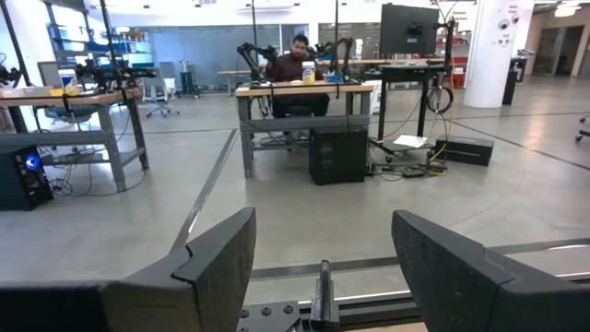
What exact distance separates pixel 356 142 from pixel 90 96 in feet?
7.578

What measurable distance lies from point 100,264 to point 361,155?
2.109m

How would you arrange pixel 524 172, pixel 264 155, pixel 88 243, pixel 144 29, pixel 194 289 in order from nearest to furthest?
pixel 194 289
pixel 88 243
pixel 524 172
pixel 264 155
pixel 144 29

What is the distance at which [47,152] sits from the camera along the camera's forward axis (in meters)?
2.822

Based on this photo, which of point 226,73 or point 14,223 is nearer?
point 14,223

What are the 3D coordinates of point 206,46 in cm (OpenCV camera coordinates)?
(-153.5, -208.0, 503.6)

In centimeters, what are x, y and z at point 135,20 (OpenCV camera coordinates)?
(-264.3, -243.0, 483.5)

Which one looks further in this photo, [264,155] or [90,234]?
[264,155]

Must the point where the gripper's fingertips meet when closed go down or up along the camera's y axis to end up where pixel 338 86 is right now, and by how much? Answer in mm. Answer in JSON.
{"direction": "up", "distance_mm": 723}

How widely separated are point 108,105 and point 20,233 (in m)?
1.208

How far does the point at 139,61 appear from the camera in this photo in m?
4.952

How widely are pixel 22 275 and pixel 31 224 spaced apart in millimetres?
710

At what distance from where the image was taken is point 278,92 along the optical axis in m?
2.480

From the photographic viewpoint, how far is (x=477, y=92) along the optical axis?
4813 millimetres

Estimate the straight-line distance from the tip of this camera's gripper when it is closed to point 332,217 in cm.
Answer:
206.6

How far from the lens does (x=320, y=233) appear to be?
1.957 meters

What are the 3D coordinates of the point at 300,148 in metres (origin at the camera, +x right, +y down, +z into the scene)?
(0.040, -0.237, 3.472)

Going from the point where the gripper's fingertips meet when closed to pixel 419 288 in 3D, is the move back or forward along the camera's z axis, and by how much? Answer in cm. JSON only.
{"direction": "back", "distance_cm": 2.2}

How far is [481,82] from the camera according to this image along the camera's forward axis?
4.718 meters

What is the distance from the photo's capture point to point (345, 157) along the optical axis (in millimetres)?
2678

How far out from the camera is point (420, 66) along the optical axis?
9.429ft

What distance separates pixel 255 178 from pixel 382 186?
115.4cm

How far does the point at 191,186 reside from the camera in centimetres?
274.6

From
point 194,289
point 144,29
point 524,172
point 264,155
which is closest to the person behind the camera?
point 194,289

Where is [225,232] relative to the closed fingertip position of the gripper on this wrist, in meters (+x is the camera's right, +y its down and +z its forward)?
(-0.030, -0.002, -0.027)

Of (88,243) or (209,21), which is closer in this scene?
(88,243)

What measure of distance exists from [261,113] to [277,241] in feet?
4.686
